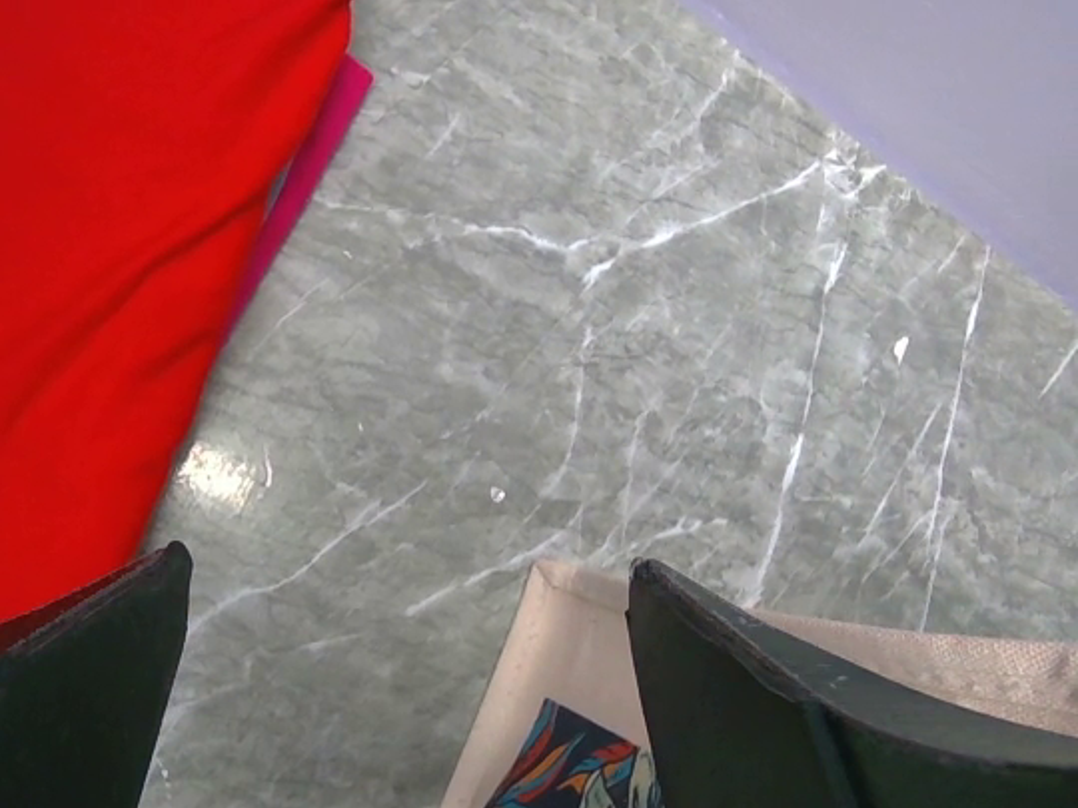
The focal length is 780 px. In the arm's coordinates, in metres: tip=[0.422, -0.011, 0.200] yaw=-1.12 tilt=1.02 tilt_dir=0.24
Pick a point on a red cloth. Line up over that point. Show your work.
Red cloth: pixel (36, 174)
Spot straight below the gripper: (279, 566)
Gap right in the image ≈ -0.091 m
Gap up in the image ≈ 0.129 m
Image right, in the arm's axes = (cos(yaw), sin(yaw)) = (cos(-1.12), sin(-1.12)) = (0.436, -0.900)
Image up, in the arm's axes = (-sin(yaw), cos(yaw)) = (0.900, 0.436)
Move = gap right × image right + gap up × image up = -0.091 × (0.436, -0.900) + 0.129 × (0.900, 0.436) = (0.076, 0.138) m
Goal = tip + move = (0.422, -0.011) + (0.076, 0.138) = (0.498, 0.127) m
Distance to move = √(0.076² + 0.138²) = 0.158 m
Already lined up (within 0.02 m)? 0.158 ≥ 0.02, so no
